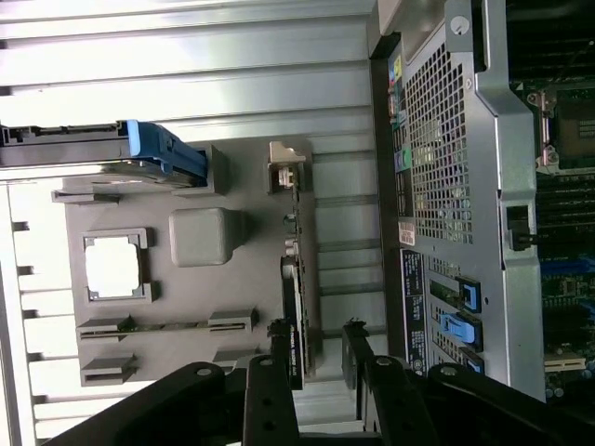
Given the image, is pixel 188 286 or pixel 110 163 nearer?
pixel 110 163

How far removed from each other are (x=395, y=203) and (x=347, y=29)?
0.155m

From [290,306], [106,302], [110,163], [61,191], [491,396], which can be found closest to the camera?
[491,396]

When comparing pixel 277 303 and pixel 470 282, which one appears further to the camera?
pixel 277 303

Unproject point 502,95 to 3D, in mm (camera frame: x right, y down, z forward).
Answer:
(94, -61, 166)

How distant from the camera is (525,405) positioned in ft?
0.276

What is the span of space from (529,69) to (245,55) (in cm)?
23.8

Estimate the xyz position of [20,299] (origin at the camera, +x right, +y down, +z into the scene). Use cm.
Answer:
(-25.2, 6.6, 33.1)

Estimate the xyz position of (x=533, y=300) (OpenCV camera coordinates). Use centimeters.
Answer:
(10.4, 3.2, 15.9)

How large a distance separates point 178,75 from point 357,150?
0.169m

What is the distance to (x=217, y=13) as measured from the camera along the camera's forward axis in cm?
31.5

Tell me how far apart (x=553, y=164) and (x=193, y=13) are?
1.093 ft

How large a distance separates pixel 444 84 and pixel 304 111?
0.460ft

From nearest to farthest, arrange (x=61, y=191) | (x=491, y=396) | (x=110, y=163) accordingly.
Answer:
(x=491, y=396) → (x=110, y=163) → (x=61, y=191)

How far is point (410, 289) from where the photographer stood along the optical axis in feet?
1.018

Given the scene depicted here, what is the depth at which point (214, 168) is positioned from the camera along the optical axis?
0.924ft

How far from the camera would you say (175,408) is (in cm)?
8.6

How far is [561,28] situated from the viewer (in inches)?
11.80

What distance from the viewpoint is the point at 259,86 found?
0.317 m

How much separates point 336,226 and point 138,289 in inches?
7.00

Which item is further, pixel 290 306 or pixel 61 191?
pixel 61 191

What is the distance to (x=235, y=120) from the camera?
31.9cm

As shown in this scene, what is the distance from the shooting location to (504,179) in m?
0.157
